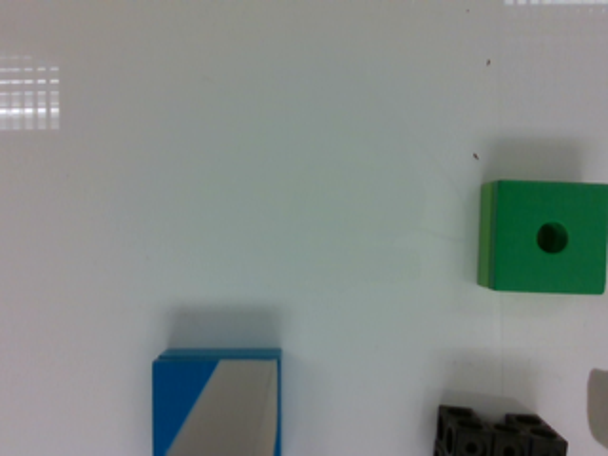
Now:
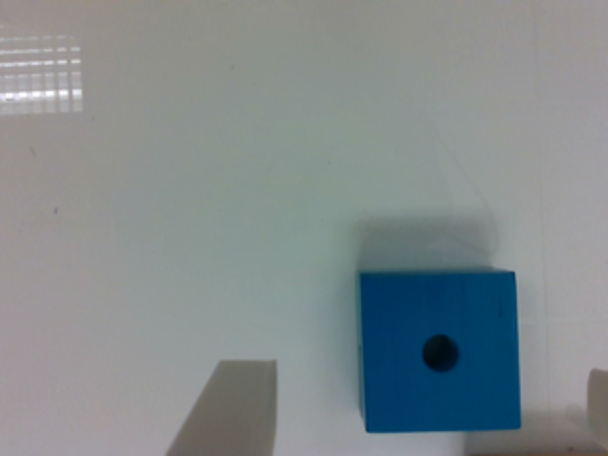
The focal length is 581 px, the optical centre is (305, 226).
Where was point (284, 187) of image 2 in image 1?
[106, 276]
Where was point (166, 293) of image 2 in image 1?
[4, 363]
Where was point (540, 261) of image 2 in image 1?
[320, 344]
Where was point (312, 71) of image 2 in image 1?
[133, 180]
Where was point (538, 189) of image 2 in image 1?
[320, 284]
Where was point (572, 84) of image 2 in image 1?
[350, 198]
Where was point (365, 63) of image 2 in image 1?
[178, 175]
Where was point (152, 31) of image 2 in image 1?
[0, 144]
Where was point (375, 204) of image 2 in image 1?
[184, 293]
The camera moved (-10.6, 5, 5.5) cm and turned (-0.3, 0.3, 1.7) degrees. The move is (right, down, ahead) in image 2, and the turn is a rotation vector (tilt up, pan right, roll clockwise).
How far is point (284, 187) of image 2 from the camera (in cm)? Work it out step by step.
Same point in image 1: (106, 276)
Lens distortion: small
Corrected for the turn = (106, 276) rotated by (0.3, -0.3, -1.7) degrees = (104, 279)
Shift in x = 104 - 284 = -180 px
Pixels from centre = 104 - 305 = -201 px
Depth = (focal length * move right - pixels from centre * move ahead) / shift = (581 * (-10.6) - (-201) * 5.5) / (-180) = (-6158.6 - (-1105.5)) / (-180) = -5053.1 / (-180) = 28.1 cm
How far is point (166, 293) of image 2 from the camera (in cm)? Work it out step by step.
Same point in image 1: (4, 363)
Lens distortion: small
Corrected for the turn = (4, 363) rotated by (0.3, -0.3, -1.7) degrees = (5, 369)
Shift in x = 5 - 166 = -161 px
Pixels from centre = 5 - 305 = -300 px
Depth = (focal length * move right - pixels from centre * move ahead) / shift = (581 * (-10.6) - (-300) * 5.5) / (-161) = (-6158.6 - (-1650)) / (-161) = -4508.6 / (-161) = 28.0 cm
